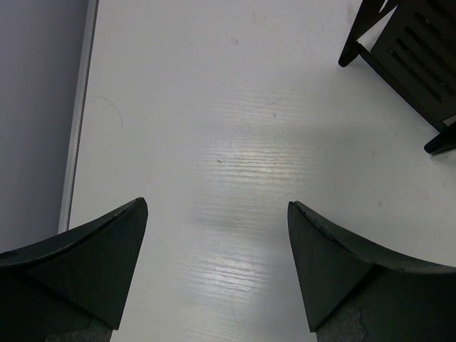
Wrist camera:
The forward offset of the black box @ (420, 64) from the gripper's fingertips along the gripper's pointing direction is 0.088 m.
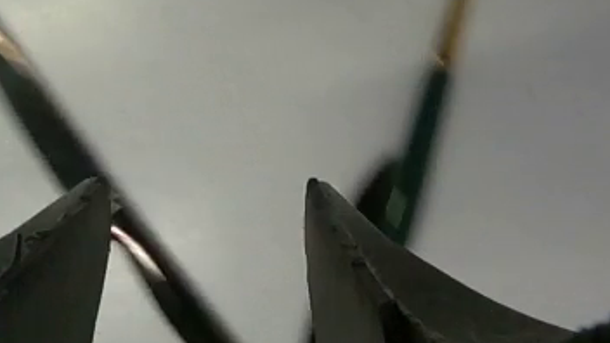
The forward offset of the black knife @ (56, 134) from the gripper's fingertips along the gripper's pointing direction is 0.098 m.
